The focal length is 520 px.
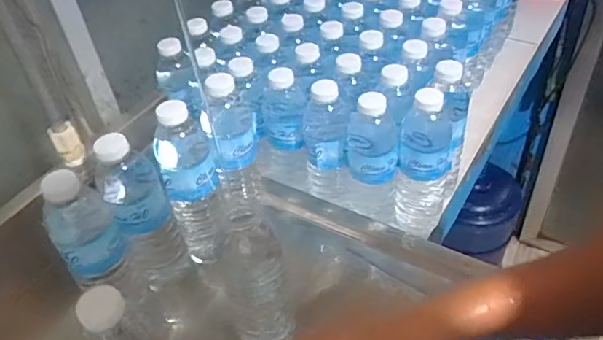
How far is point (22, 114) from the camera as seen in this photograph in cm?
64.7

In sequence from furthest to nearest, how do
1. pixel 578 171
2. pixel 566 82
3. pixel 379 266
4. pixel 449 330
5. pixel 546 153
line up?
pixel 578 171 > pixel 546 153 > pixel 566 82 > pixel 379 266 > pixel 449 330

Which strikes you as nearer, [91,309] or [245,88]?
[91,309]

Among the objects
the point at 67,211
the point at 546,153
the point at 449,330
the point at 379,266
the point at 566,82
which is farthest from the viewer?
the point at 546,153

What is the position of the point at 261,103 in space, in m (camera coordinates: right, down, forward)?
(-0.052, -0.085, 0.674)

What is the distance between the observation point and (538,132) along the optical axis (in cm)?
138.3

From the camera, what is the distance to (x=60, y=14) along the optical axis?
611mm

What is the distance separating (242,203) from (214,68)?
0.186 meters

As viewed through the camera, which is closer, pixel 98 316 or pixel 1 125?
pixel 98 316

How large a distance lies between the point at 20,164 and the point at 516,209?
44.76 inches

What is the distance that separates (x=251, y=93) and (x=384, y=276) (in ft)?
0.927

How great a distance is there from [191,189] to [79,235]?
12.8 cm

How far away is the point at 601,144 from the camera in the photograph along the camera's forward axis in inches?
78.32

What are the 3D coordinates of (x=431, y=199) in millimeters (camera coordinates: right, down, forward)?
(177, 40, 707)

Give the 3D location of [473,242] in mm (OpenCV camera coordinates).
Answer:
(436, 184, 1318)

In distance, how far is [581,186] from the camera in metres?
1.897

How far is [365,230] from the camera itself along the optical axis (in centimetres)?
66.3

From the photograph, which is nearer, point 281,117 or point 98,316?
point 98,316

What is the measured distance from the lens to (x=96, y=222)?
49.6 cm

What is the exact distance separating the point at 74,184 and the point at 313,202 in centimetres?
31.4

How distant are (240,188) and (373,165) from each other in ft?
0.580

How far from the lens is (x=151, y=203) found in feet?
1.784

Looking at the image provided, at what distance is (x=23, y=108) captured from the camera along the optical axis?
0.647 meters
